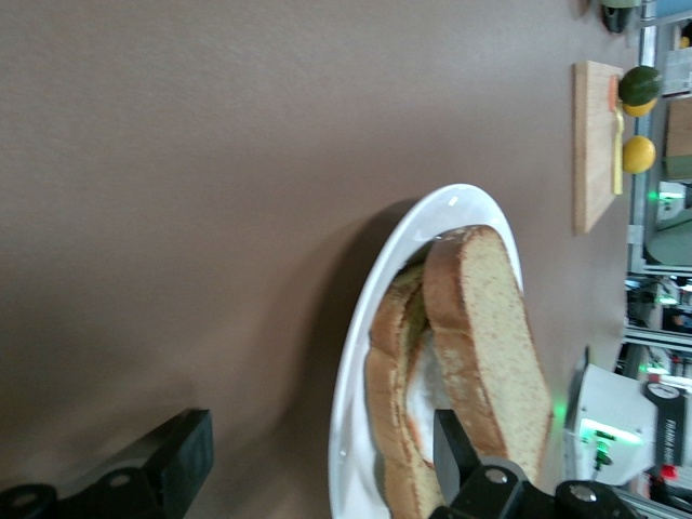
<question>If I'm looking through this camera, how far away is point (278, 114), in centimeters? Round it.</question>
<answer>Estimated at 17 cm.</answer>
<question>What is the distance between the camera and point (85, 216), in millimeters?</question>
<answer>That's 116 mm.</answer>
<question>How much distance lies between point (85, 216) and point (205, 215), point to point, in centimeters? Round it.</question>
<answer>It comes to 4 cm.</answer>
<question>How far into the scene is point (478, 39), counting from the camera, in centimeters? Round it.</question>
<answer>Close to 31 cm.</answer>
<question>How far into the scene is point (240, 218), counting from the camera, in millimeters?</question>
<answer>156 mm from the camera.</answer>
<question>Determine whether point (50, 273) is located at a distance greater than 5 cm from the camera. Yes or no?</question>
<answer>yes</answer>
